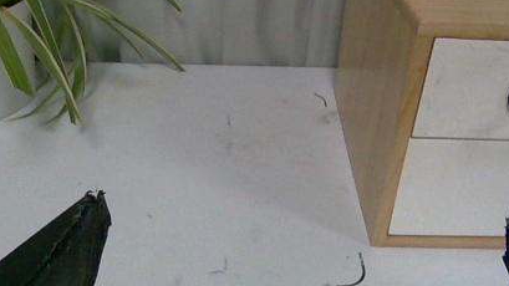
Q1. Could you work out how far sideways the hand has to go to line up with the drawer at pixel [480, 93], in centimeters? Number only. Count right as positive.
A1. 14.9

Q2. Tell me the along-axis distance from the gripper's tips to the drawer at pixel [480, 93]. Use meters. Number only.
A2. 0.220

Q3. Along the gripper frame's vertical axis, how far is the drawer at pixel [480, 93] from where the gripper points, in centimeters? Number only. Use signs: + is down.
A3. 10.2

